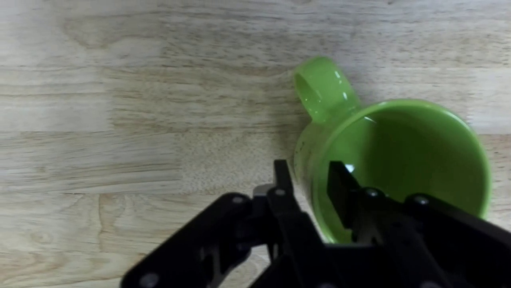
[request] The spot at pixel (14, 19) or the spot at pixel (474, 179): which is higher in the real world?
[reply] The spot at pixel (474, 179).
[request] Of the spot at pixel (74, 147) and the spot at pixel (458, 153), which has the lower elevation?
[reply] The spot at pixel (74, 147).
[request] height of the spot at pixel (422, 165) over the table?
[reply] 0.048 meters.
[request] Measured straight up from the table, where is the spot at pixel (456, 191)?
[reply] 0.076 meters.
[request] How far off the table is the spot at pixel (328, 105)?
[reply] 0.072 meters.
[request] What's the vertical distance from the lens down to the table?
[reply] 0.232 meters.
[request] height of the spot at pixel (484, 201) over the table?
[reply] 0.094 meters.
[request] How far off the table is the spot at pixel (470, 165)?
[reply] 0.085 meters.
